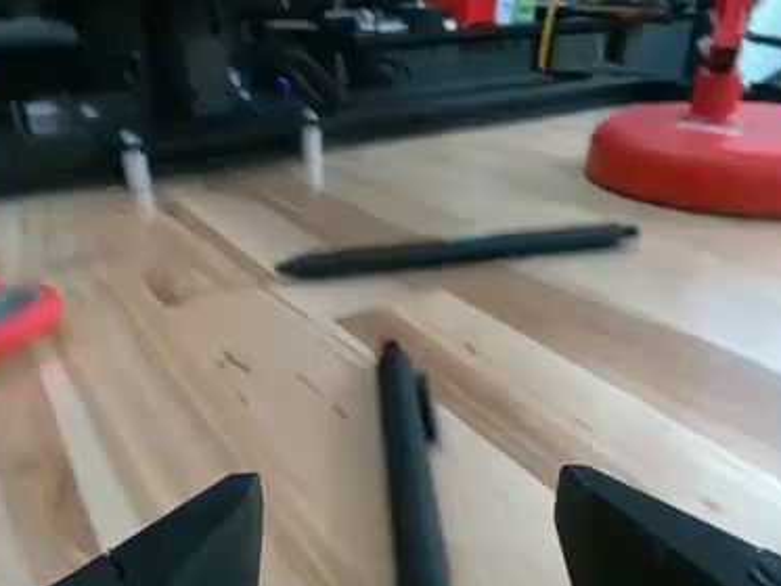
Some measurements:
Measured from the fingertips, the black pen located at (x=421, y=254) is 0.162 m away.
